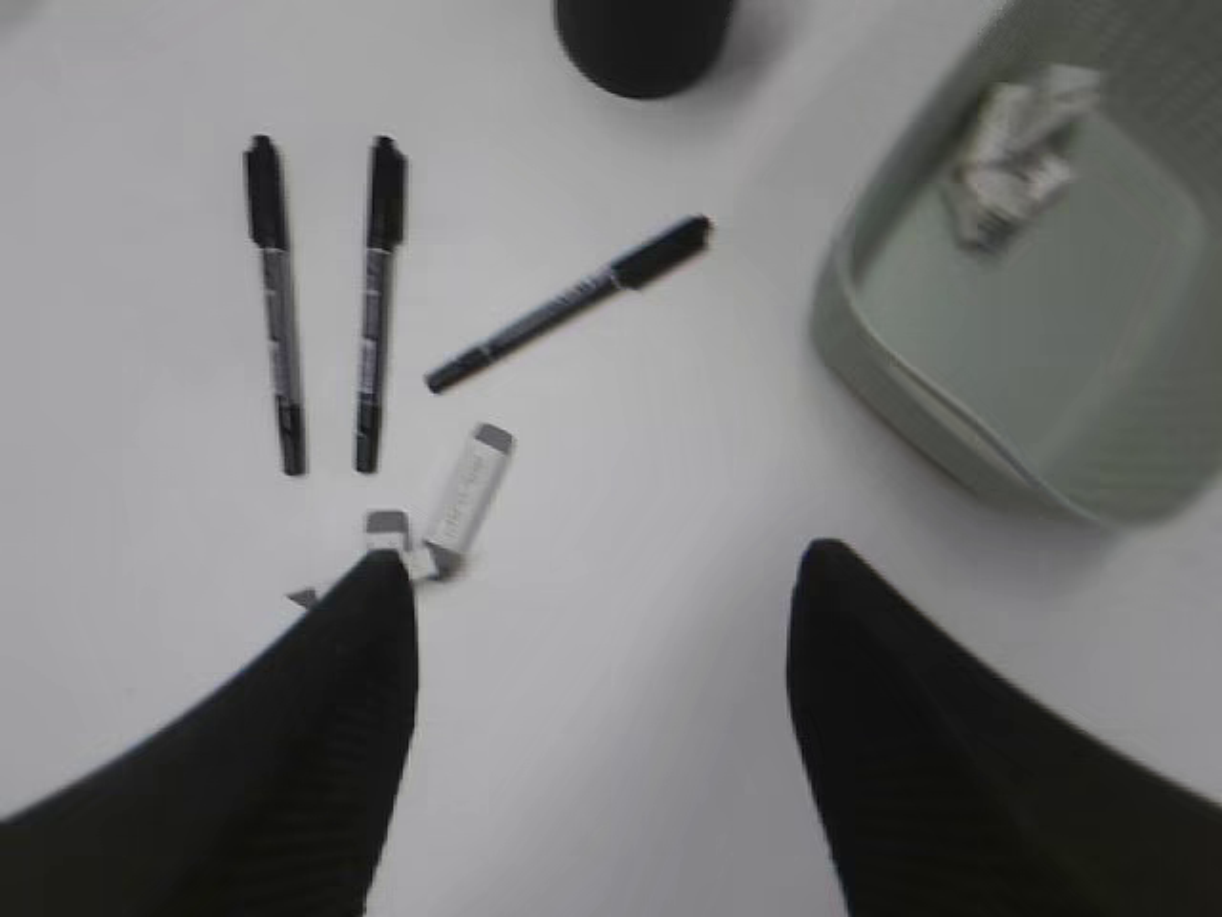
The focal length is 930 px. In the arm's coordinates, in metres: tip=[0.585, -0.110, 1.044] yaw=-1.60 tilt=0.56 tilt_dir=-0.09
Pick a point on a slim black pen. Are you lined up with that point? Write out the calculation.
Slim black pen: pixel (388, 167)
Spot straight below the gripper: (570, 572)
Error right in the picture ≈ -0.075 m
Error up in the picture ≈ 0.168 m
Picture right, in the arm's axes = (cos(yaw), sin(yaw)) = (cos(-1.60), sin(-1.60)) = (-0.029, -1.000)
Picture up, in the arm's axes = (-sin(yaw), cos(yaw)) = (1.000, -0.029)
Move = error right × picture right + error up × picture up = -0.075 × (-0.029, -1.000) + 0.168 × (1.000, -0.029) = (0.170, 0.070) m
New position = tip + move = (0.585, -0.110) + (0.170, 0.070) = (0.755, -0.040) m
Distance to move = √(0.170² + 0.070²) = 0.184 m
Lined up (within 0.02 m)? 0.184 ≥ 0.02, so no
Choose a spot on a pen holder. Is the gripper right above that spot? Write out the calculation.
Pen holder: pixel (642, 48)
Spot straight below the gripper: (570, 572)
Error right in the picture ≈ 0.029 m
Error up in the picture ≈ 0.208 m
Picture right, in the arm's axes = (cos(yaw), sin(yaw)) = (cos(-1.60), sin(-1.60)) = (-0.029, -1.000)
Picture up, in the arm's axes = (-sin(yaw), cos(yaw)) = (1.000, -0.029)
Move = error right × picture right + error up × picture up = 0.029 × (-0.029, -1.000) + 0.208 × (1.000, -0.029) = (0.207, -0.035) m
New position = tip + move = (0.585, -0.110) + (0.207, -0.035) = (0.792, -0.145) m
Distance to move = √(0.207² + (-0.035)²) = 0.210 m
Lined up (within 0.02 m)? 0.210 ≥ 0.02, so no
